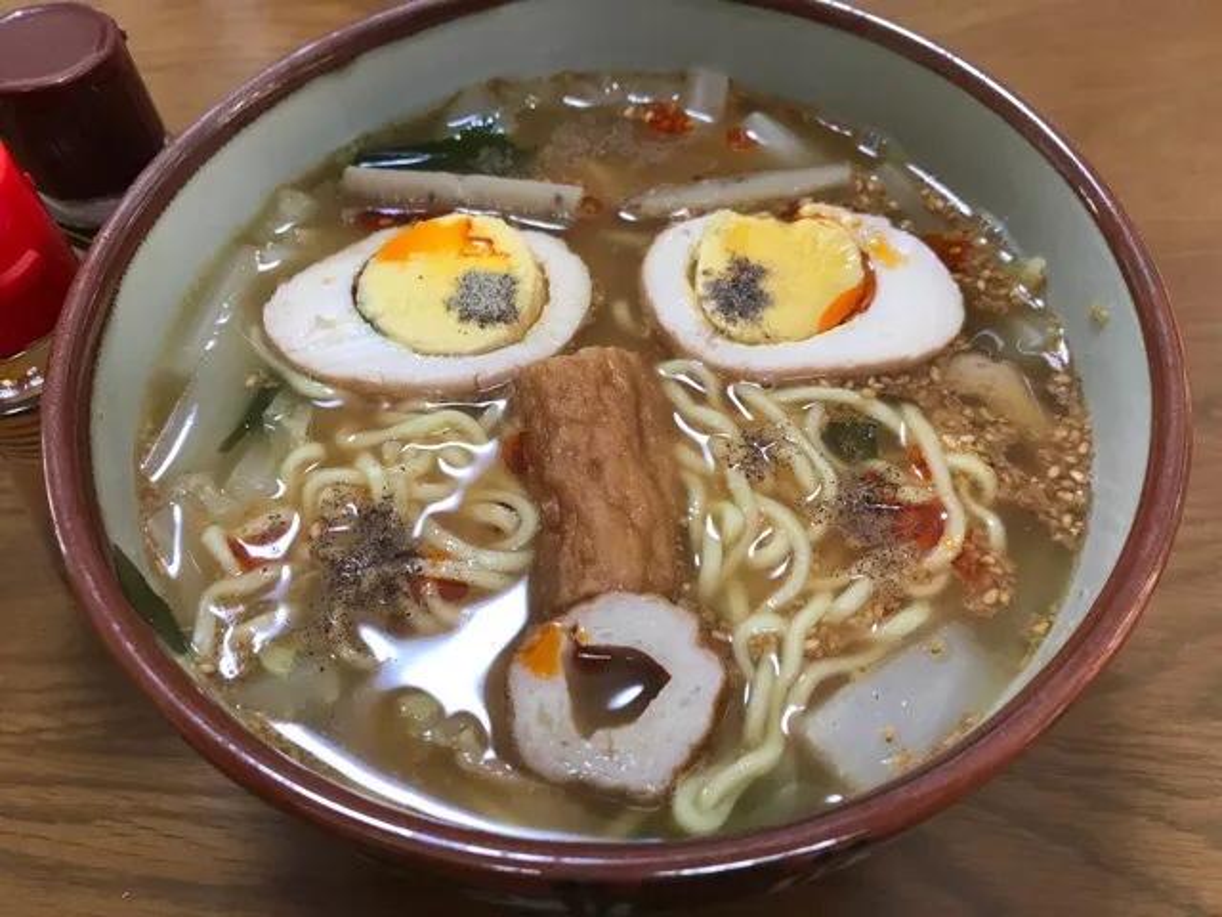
sensor-to-halved boiled egg located at (432, 306) distance	278 mm
the egg white located at (390, 365) distance to camera	276 mm
the chikuwa slice located at (617, 696) z-depth	245 mm
depth of the spot at pixel (1032, 514)	262 mm
the spot at pixel (1070, 767) depth	251 mm
measured depth of the spot at pixel (841, 610)	255 mm
